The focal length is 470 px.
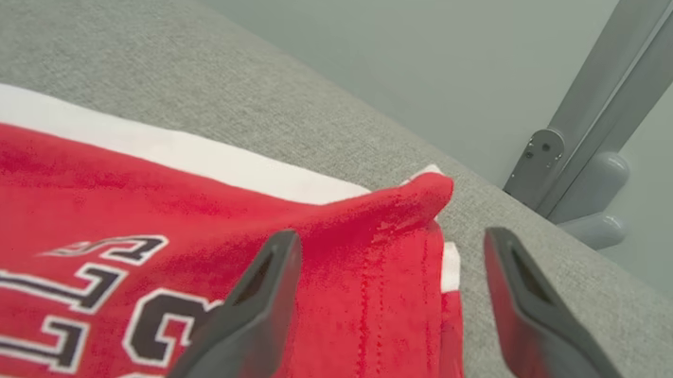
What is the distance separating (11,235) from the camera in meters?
0.136

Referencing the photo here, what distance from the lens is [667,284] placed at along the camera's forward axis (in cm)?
46.2

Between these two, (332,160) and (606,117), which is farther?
(606,117)

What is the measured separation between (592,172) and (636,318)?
32.2 centimetres

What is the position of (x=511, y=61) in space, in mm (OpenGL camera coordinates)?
(171, 125, -448)

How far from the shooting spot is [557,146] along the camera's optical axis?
0.466 m

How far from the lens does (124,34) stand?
0.234m

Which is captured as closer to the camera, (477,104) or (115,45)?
(115,45)

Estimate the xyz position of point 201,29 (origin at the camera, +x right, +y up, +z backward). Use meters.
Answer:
(-0.073, 0.087, -0.262)

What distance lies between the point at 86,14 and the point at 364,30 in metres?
0.345

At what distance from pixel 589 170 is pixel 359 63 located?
285 millimetres

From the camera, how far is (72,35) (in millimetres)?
222

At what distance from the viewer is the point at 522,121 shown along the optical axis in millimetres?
472

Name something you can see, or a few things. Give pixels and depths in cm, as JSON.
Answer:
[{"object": "metal post", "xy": [668, 55], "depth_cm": 36.8}]

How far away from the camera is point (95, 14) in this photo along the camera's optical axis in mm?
242

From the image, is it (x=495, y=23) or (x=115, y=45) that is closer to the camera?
(x=115, y=45)

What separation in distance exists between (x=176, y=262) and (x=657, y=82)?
1.395 feet

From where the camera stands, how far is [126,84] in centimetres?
20.3
